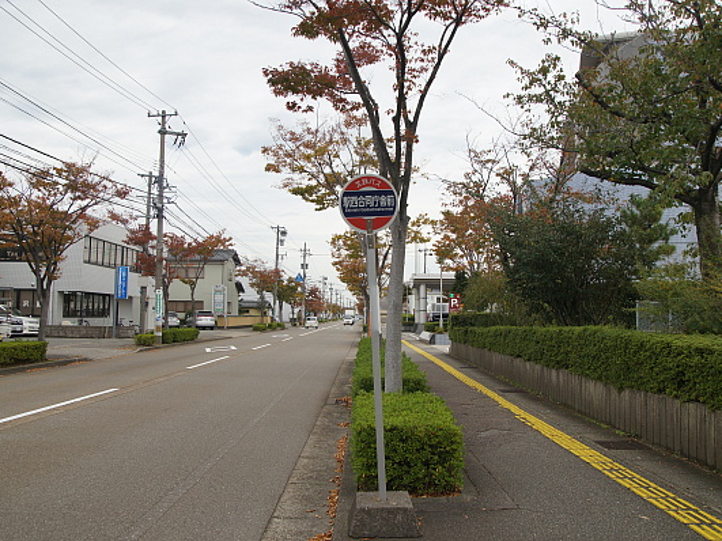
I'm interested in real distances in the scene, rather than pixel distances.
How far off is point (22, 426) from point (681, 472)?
26.1 feet

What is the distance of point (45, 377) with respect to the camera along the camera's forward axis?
14.1 m

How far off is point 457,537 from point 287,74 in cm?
717

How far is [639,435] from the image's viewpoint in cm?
748

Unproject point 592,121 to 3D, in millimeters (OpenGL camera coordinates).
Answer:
(4274, 2752, -10919)

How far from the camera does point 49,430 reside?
7651mm

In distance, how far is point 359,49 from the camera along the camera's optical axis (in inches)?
353

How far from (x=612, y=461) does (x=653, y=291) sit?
14.5 ft

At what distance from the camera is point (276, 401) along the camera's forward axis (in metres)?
11.0

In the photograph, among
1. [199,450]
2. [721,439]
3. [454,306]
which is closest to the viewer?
[721,439]

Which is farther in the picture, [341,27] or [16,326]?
[16,326]

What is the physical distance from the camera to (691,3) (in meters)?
9.16

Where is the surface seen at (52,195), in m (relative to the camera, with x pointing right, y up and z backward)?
(-9.37, 2.29, -17.91)

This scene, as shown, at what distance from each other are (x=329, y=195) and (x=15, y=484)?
1633 cm

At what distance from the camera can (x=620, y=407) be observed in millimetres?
8059

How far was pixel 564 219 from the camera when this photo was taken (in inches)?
536

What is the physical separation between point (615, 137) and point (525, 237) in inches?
171

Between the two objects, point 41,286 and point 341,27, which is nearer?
point 341,27

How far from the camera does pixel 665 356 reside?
671 cm

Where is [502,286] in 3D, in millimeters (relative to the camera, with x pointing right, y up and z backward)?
(4451, -493, -18583)

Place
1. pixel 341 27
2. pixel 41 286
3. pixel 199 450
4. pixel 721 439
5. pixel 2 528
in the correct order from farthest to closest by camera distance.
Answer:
pixel 41 286, pixel 341 27, pixel 199 450, pixel 721 439, pixel 2 528

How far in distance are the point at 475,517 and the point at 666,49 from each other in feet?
27.9

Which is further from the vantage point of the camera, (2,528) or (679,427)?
(679,427)
